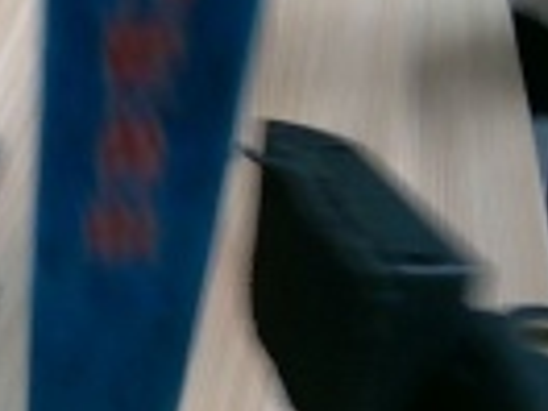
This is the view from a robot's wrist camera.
Could you estimate how far the spot at (508, 350) is from the camera? Tell me briefly.
Answer: Around 7.9 cm.
What's the z-distance of the spot at (263, 68) from the camera? Answer in a sentence.
Answer: It's roughly 40.2 cm from the lens.
quick check: the spot at (222, 300) or the spot at (417, 126) closer to cam? Tell me briefly.
Answer: The spot at (222, 300), I think.
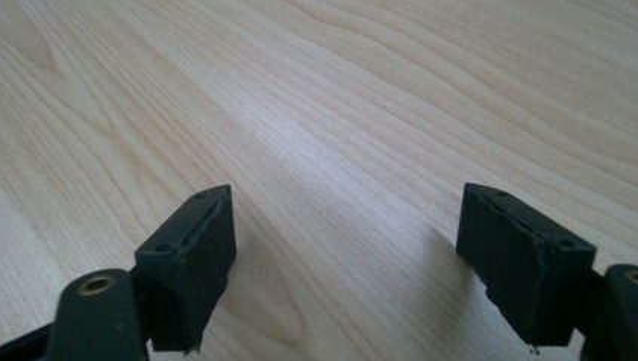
Could you estimate how far the spot at (599, 182) is from the camera? Tell me briefly.
Answer: Around 12.0 cm.
What's the z-distance of the spot at (537, 332) from the camera? Answer in a sentence.
Answer: It's roughly 6.3 cm from the lens.
quick check: the spot at (226, 331) or the spot at (519, 161) closer to cam? Tell me briefly.
Answer: The spot at (226, 331), I think.
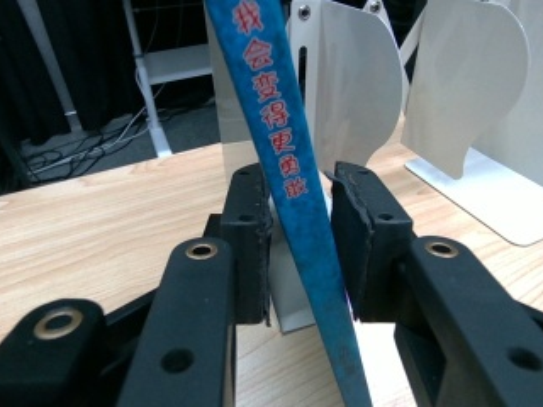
Could you estimate how far the spot at (538, 107) is from the camera? Tell me briefly.
Answer: Around 31.1 cm.
What's the z-distance of the spot at (29, 144) from the camera? Answer in a sentence.
Answer: It's roughly 182.2 cm from the lens.
quick check: the spot at (156, 70) or the spot at (506, 170) closer to cam? Tell me briefly.
Answer: The spot at (506, 170), I think.
